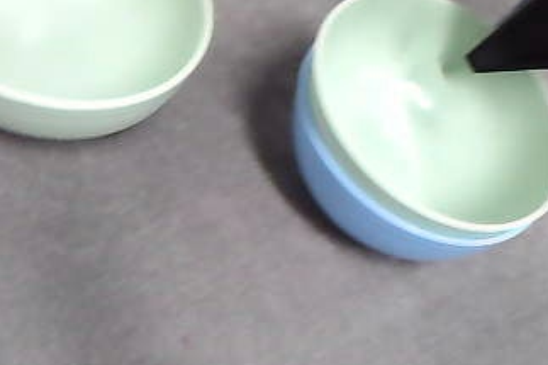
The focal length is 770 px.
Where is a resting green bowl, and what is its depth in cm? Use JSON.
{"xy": [460, 150], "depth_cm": 42.9}
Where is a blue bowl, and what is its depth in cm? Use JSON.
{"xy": [340, 196], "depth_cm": 35.4}
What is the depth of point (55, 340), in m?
0.311
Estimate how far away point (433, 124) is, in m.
0.436
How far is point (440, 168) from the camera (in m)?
0.428
